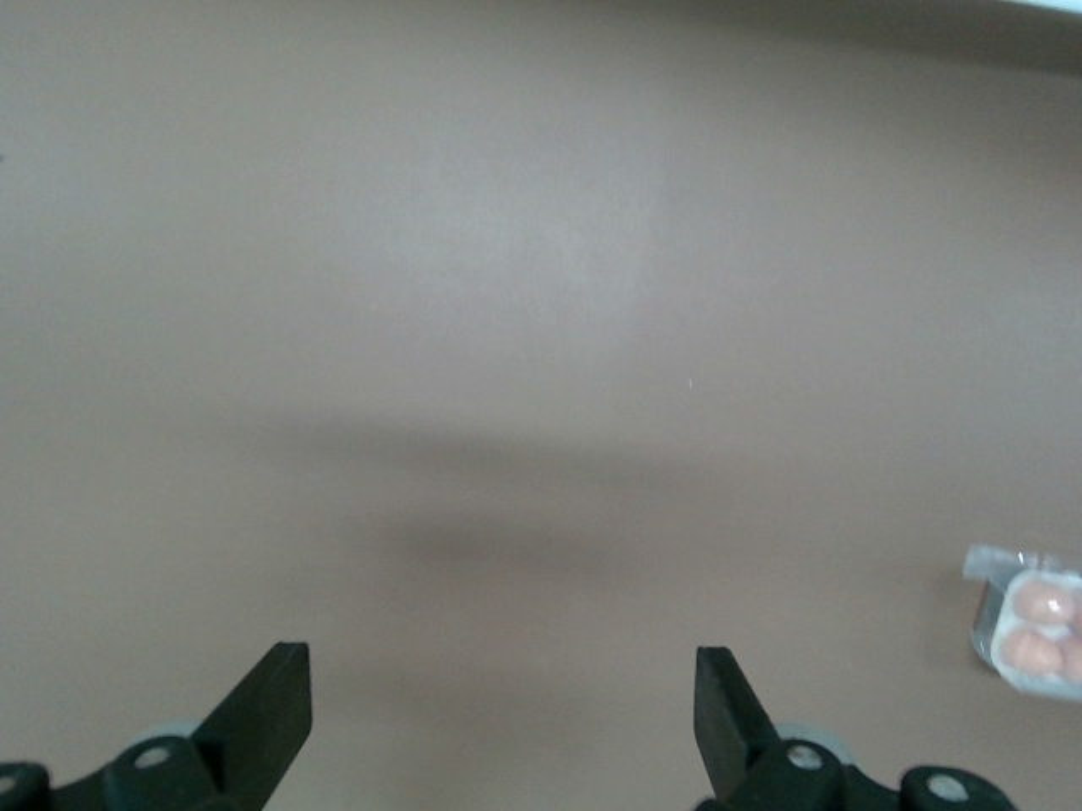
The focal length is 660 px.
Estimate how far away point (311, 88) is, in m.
0.519
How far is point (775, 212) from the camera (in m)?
0.548
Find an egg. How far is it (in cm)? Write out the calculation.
Position in the image: (1027, 651)
Endpoints: (1026, 671), (1039, 632)
Size in pixels = sqrt((1039 - 1026)**2 + (671 - 632)**2) = 41 px
True size ~ 3.5 cm
Depth = focal length * true size / size in pixels = 660 * 3.5 / 41 = 56.3 cm
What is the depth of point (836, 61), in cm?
53.4
